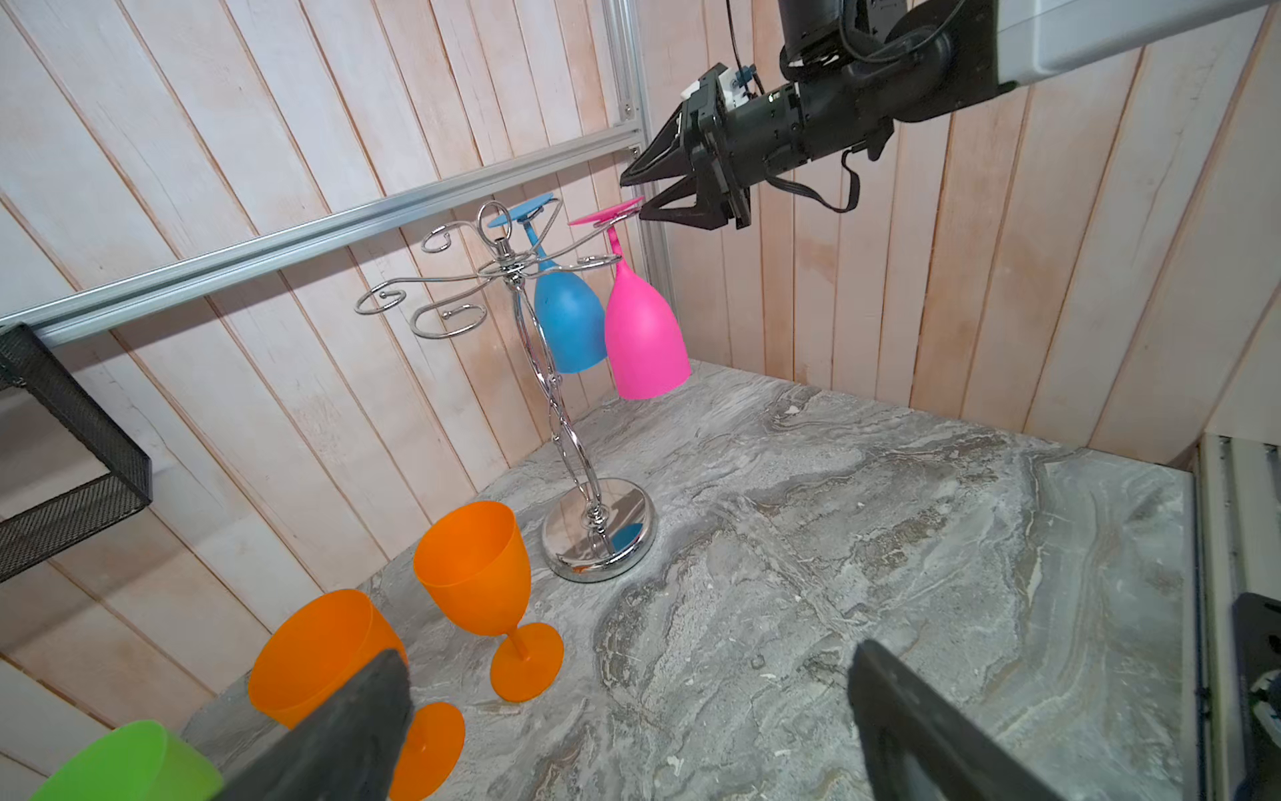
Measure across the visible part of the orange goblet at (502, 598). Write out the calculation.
Real size ≈ 18.5 cm
Edges: (445, 516), (555, 676)
Size in pixels = √((555 - 445)² + (676 - 516)²) = 194 px
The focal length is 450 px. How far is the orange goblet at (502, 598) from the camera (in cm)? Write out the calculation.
Distance = focal length · real size / size in pixels = 450 · 18.5 / 194 = 42.9 cm
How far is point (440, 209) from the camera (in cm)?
54.7
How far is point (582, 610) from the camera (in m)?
0.48
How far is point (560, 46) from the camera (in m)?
0.66
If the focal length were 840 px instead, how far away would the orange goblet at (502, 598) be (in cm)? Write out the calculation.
Distance = focal length · real size / size in pixels = 840 · 18.5 / 194 = 80.1 cm
